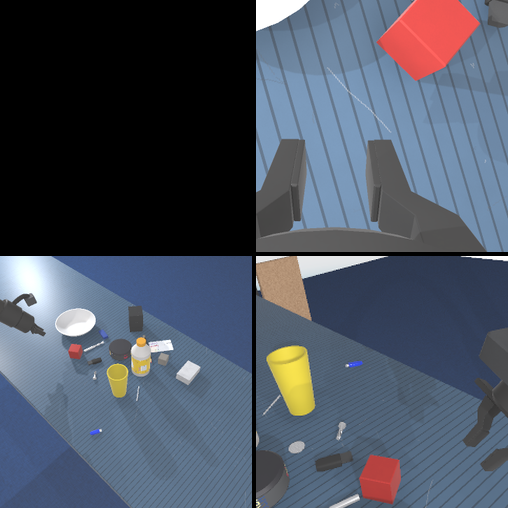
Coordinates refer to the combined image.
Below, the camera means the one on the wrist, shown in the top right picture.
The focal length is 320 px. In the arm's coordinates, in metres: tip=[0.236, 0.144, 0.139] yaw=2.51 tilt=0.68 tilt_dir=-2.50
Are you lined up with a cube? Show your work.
Cube: pixel (428, 35)
Where the gripper would land if lowered vertically: (302, 156)
Error right in the picture ≈ 0.067 m
Error up in the picture ≈ 0.070 m
Picture right, in the arm's axes = (cos(yaw), sin(yaw)) = (cos(2.51), sin(2.51)) = (-0.807, 0.590)
Picture up, in the arm's axes = (-sin(yaw), cos(yaw)) = (-0.590, -0.807)
Move = error right × picture right + error up × picture up = 0.067 × (-0.807, 0.590) + 0.070 × (-0.590, -0.807) = (-0.095, -0.017) m
Goal = tip + move = (0.236, 0.144) + (-0.095, -0.017) = (0.141, 0.127) m
Length of the move = √((-0.095)² + (-0.017)²) = 0.097 m
Lined up (within 0.02 m)? 0.097 ≥ 0.02, so no
